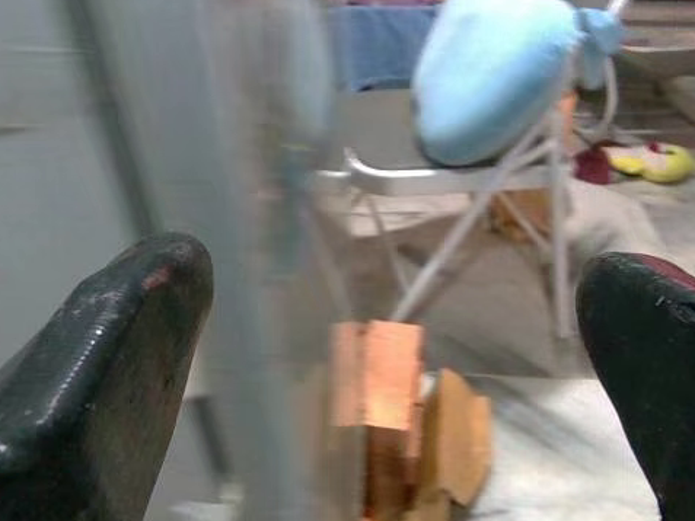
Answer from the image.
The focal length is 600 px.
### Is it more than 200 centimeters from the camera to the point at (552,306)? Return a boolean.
false

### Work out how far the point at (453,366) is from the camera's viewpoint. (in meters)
1.11

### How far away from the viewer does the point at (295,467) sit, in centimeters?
32

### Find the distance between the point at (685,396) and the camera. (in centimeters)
7

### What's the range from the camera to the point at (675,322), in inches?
3

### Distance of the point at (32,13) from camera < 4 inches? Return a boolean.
false

